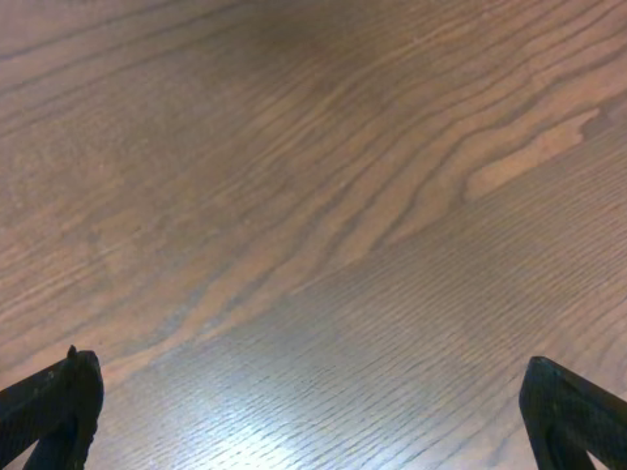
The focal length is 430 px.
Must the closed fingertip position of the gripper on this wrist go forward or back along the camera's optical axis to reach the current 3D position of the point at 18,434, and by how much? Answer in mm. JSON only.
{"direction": "back", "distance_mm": 25}

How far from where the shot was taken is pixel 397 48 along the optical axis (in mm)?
311

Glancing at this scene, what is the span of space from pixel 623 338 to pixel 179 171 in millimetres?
349

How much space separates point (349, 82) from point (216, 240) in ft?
0.490

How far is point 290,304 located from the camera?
302mm

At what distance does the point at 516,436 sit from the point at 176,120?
336mm

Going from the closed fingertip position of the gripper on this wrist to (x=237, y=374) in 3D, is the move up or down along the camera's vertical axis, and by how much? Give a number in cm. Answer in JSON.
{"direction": "down", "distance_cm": 6.4}

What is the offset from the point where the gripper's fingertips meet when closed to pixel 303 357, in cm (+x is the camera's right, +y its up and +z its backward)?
(-0.6, -5.2, -20.6)

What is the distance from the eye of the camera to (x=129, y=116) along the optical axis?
11.78 inches

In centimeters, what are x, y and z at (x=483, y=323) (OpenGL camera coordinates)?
(12.4, -6.4, -30.9)

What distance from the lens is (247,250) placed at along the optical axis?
30.1cm

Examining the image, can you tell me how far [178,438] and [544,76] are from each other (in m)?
0.375

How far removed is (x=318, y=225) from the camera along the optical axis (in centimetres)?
30.4

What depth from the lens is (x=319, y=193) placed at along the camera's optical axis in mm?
305

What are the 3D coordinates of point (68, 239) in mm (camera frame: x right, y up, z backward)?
(-172, -3, -295)

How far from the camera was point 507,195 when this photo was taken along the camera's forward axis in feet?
1.024

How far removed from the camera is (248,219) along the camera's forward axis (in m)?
0.302

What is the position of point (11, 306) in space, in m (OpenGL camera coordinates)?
(-0.211, -0.050, -0.292)

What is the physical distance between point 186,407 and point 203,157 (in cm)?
17.7

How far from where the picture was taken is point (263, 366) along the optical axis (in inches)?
11.80

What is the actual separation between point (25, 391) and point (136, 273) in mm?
236

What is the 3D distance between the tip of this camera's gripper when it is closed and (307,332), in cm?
21.0
